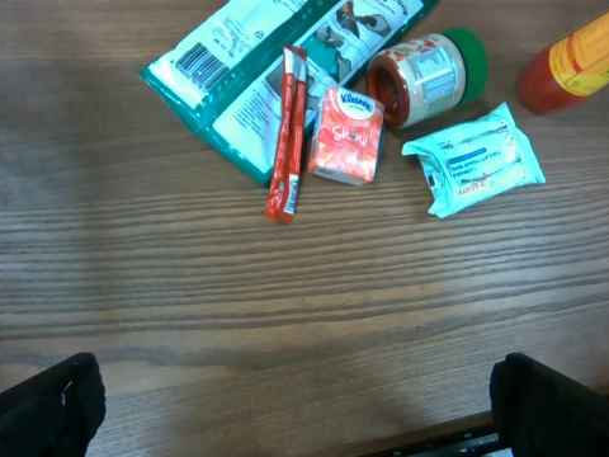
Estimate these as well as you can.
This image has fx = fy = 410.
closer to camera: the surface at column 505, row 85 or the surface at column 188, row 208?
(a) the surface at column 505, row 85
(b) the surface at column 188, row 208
b
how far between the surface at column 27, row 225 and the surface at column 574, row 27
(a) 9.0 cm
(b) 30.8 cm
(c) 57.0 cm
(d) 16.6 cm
c
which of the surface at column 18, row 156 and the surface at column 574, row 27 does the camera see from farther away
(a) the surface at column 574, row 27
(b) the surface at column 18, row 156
a
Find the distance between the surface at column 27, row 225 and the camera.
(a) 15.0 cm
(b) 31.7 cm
b
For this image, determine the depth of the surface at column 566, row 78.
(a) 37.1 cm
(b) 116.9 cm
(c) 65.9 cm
a
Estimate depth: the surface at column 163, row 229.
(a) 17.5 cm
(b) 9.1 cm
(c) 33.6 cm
c
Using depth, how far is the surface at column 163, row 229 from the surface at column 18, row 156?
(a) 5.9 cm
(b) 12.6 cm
b
